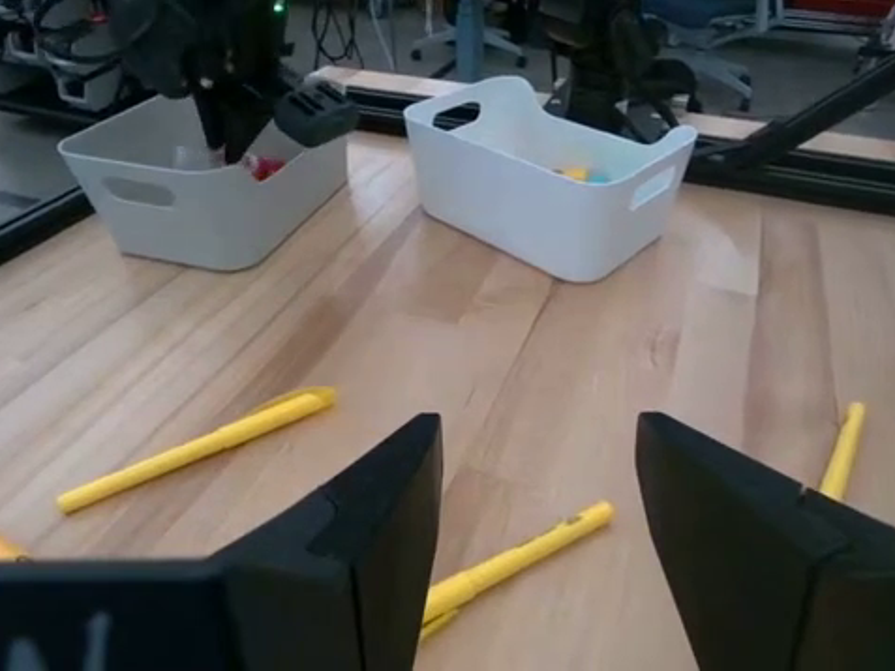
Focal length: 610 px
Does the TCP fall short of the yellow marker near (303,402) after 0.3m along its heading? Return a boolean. False
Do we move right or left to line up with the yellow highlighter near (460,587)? left
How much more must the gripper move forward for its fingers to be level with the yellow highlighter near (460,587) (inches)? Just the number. 4.1
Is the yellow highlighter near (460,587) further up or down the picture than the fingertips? Down
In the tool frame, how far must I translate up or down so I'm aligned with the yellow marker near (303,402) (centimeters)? down 8.9
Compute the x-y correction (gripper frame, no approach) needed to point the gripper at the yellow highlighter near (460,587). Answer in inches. left 0.9 / down 5.0
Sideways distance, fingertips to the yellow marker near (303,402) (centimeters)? left 11.1
